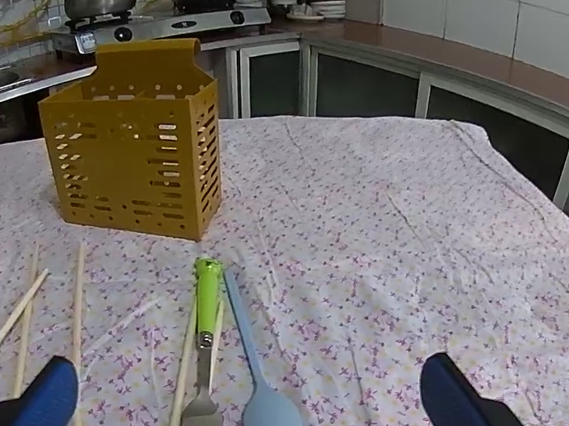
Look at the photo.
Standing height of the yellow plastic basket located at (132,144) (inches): 6
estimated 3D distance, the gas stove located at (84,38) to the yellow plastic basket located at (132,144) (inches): 37
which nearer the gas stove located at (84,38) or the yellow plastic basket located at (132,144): yellow plastic basket
